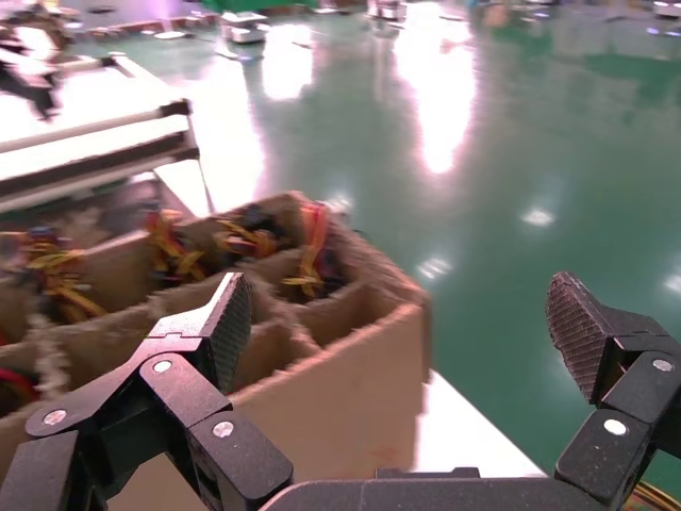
sensor-to-spot at (181,106) distance: 1.125 m
the spot at (80,75) range from camera: 1.364 m
depth order the spot at (348,386) vs the spot at (32,252) - farther: The spot at (32,252)
d_depth(the spot at (121,225), the spot at (330,423)): 1.151 m
